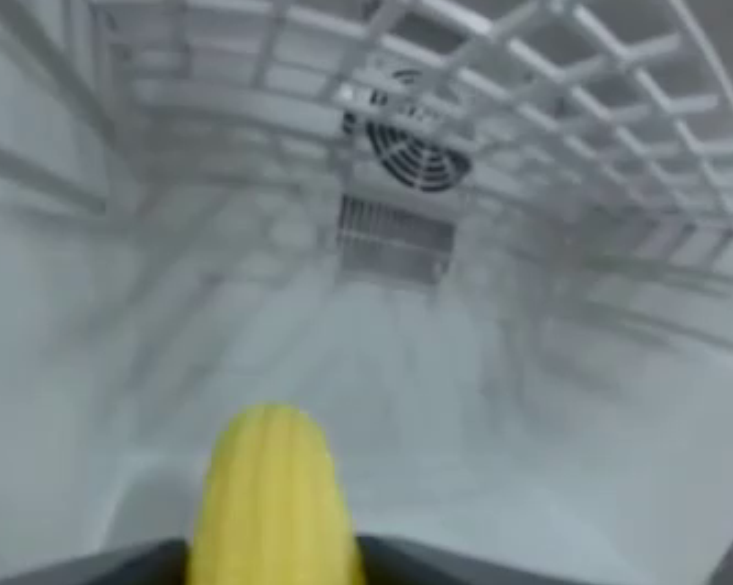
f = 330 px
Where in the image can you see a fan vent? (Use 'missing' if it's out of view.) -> [408, 159]
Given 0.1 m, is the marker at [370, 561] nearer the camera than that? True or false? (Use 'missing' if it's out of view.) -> missing
